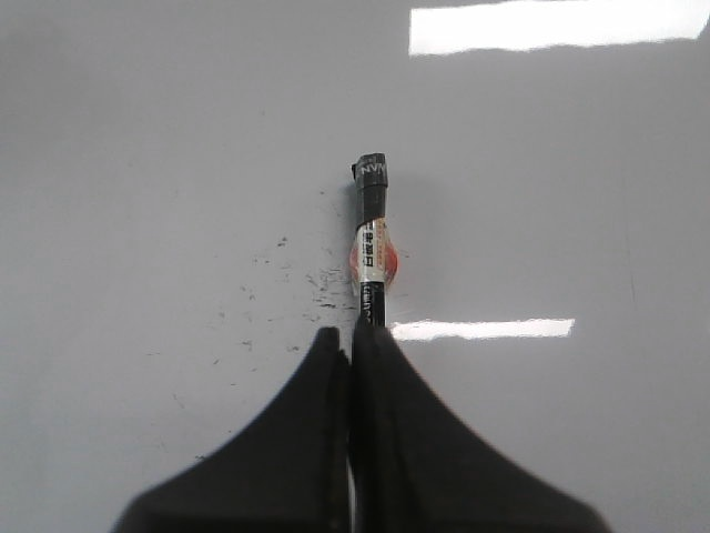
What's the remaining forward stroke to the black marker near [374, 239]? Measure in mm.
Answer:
The forward offset of the black marker near [374, 239] from the gripper's fingertips along the approach axis is 209 millimetres.
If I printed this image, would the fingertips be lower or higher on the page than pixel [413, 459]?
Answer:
In the image, the fingertips appear higher than pixel [413, 459].
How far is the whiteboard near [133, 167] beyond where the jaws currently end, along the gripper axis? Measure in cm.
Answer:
In the gripper's forward direction, the gap from the tips to the whiteboard near [133, 167] measures 26.4 centimetres.
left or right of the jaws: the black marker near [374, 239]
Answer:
Compared with the jaws, the black marker near [374, 239] is off to the right.
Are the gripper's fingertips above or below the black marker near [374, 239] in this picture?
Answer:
In the picture, the gripper's fingertips are below the black marker near [374, 239].
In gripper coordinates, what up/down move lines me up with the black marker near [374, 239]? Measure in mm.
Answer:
The gripper's vertical error to the black marker near [374, 239], expressed in its own frame, is 40 millimetres down.
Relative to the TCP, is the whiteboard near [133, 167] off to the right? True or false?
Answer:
False
